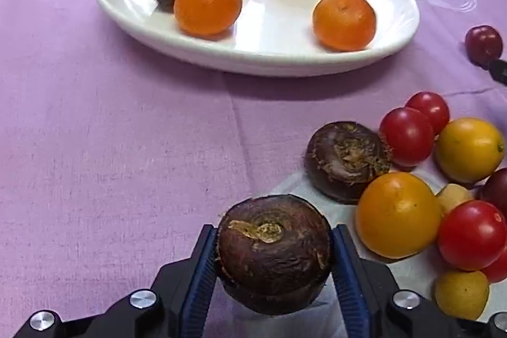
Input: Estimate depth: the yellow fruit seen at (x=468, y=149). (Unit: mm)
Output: 161
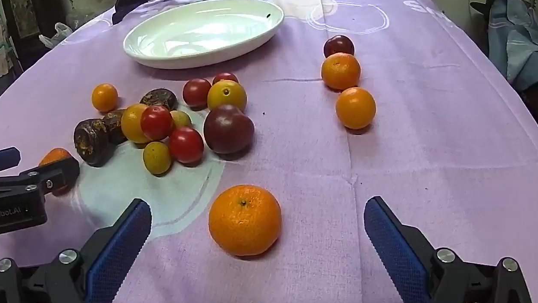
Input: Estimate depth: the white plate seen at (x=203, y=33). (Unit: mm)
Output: 418
